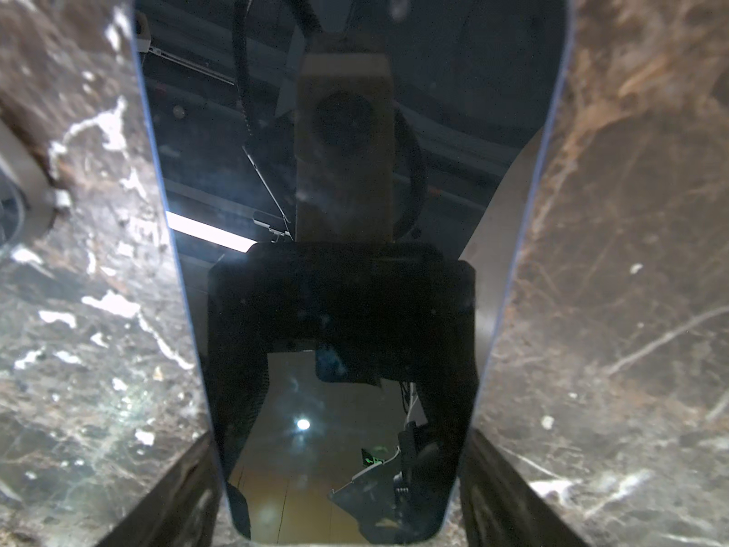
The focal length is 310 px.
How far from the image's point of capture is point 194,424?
0.291ft

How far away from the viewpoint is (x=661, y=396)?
0.325 ft

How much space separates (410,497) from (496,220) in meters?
0.080

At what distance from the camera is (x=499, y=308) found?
0.270ft

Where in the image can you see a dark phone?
(344, 189)

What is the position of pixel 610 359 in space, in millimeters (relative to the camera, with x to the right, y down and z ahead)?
(69, 23, 92)

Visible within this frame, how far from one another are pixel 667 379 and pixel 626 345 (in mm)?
20

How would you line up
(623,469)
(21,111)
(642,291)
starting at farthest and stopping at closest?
(623,469)
(642,291)
(21,111)

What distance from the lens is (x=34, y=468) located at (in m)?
0.091

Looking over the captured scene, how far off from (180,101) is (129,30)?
13 mm

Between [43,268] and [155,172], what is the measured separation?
37 millimetres

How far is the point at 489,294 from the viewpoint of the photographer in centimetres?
8.0

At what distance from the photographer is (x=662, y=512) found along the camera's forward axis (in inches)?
4.80

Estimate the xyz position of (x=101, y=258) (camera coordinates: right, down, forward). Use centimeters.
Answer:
(-6.2, -0.3, 6.7)

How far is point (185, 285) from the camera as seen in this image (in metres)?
0.072

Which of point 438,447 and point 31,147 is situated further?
point 438,447

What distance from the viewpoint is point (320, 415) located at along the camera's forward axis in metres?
0.082

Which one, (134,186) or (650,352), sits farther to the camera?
(650,352)
